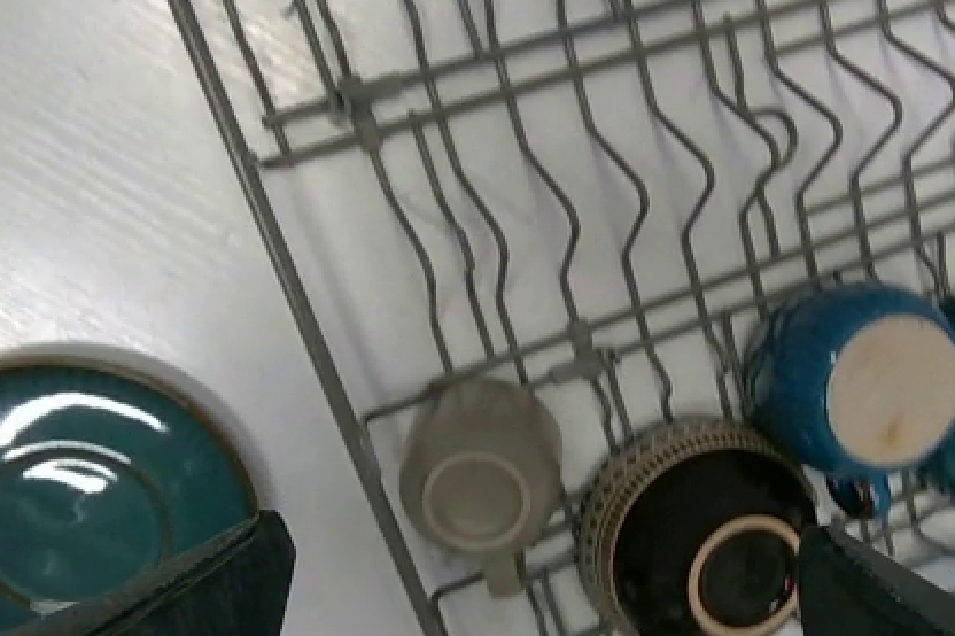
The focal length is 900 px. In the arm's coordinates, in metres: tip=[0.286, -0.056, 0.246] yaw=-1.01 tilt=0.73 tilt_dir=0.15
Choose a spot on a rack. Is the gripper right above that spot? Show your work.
Rack: pixel (536, 152)
Where the gripper would land: (370, 351)
Offset right in the picture ~ 0.069 m
Offset up in the picture ~ 0.080 m
Picture right, in the arm's axes = (cos(yaw), sin(yaw)) = (cos(-1.01), sin(-1.01)) = (0.532, -0.847)
Picture up, in the arm's axes = (-sin(yaw), cos(yaw)) = (0.847, 0.532)
Move = offset right * picture right + offset up * picture up = 0.069 * (0.532, -0.847) + 0.080 * (0.847, 0.532) = (0.104, -0.016) m
New position = tip + move = (0.286, -0.056) + (0.104, -0.016) = (0.390, -0.072) m
Distance to move = sqrt(0.104**2 + (-0.016)**2) = 0.105 m
Lined up (within 0.02 m)? 0.105 >= 0.02, so no
